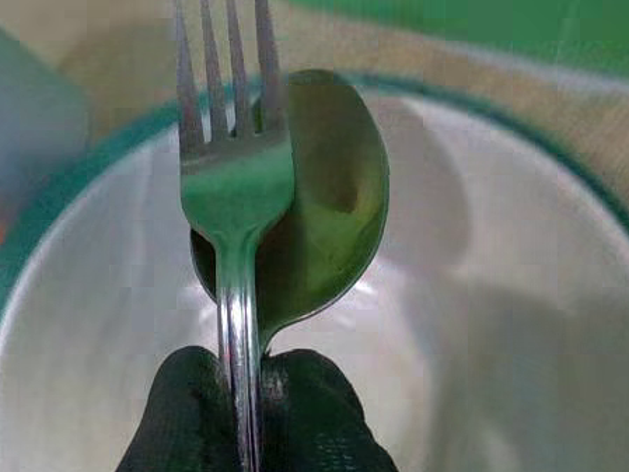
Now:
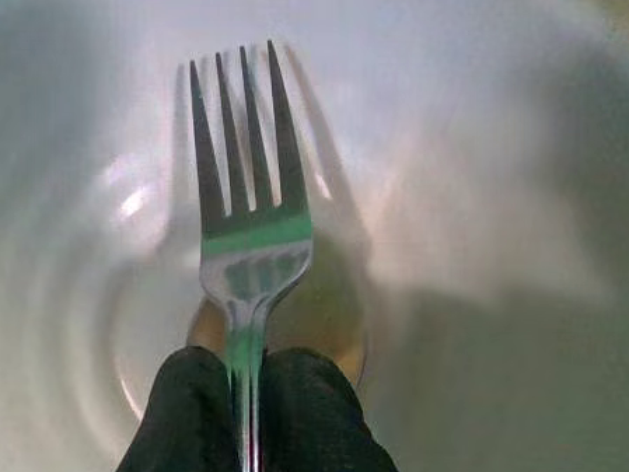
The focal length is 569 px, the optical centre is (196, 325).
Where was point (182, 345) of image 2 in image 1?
hidden
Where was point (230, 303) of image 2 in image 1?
moved
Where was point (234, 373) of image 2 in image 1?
on the gripper
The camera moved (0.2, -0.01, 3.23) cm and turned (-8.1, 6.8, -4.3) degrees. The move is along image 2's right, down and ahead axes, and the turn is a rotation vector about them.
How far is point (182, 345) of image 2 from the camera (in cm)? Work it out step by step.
In image 1: hidden, so can't triangulate
Depth by eye ≈ 14.9 cm
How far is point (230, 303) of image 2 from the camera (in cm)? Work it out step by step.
In image 1: it moved, so can't triangulate
Depth by eye ≈ 12.1 cm
